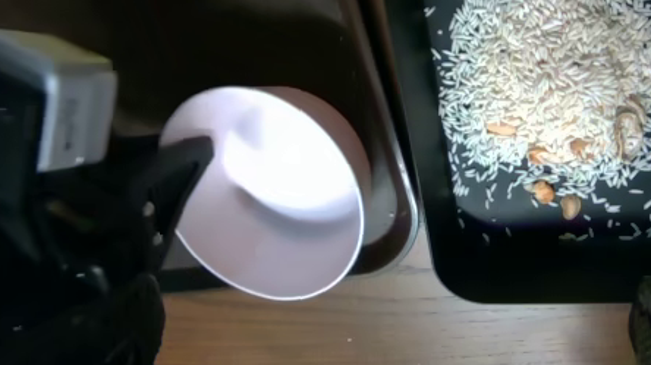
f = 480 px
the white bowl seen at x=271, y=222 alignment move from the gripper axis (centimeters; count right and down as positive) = [-7.3, 9.2]
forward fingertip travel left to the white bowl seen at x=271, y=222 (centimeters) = 17.2
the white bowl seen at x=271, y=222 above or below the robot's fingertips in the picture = above
